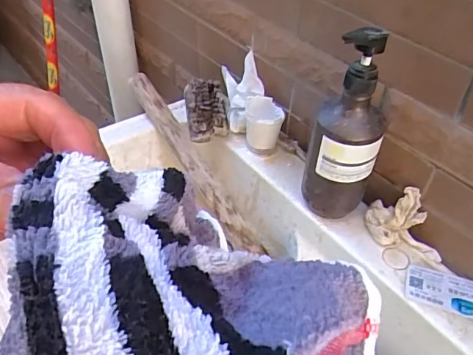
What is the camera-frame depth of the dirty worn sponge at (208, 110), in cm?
75.5
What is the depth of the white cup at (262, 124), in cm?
70.3
